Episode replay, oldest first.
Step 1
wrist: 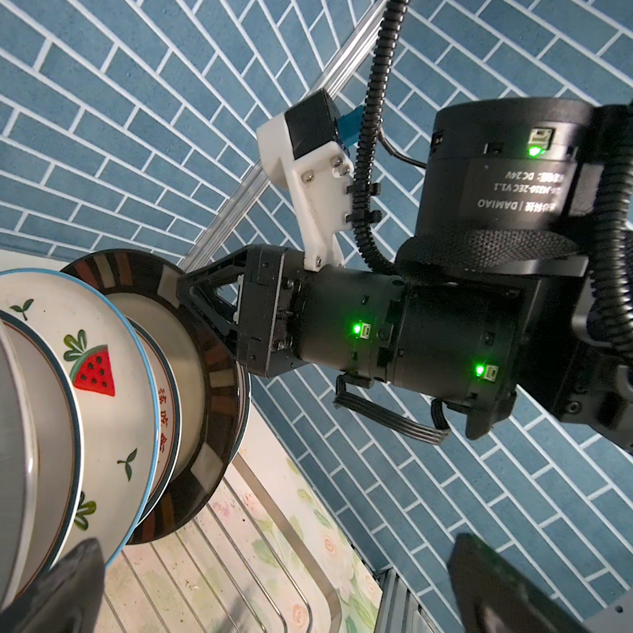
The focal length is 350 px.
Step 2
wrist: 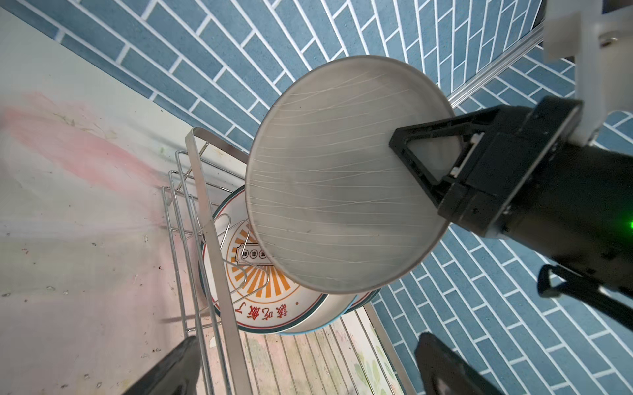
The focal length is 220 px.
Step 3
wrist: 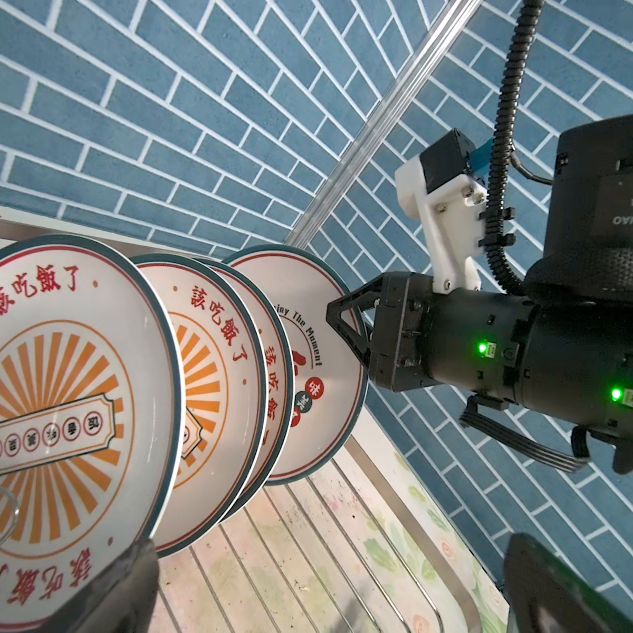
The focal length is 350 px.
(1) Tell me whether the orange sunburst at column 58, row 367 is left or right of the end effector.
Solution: left
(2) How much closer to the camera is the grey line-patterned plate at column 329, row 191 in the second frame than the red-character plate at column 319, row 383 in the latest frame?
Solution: 9.2 centimetres
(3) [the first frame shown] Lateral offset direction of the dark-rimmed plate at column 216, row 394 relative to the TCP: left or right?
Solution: left
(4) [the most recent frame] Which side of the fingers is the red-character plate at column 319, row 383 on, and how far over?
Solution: left: 0.6 centimetres
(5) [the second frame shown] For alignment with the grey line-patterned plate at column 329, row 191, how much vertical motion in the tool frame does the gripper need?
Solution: up: 0.8 centimetres
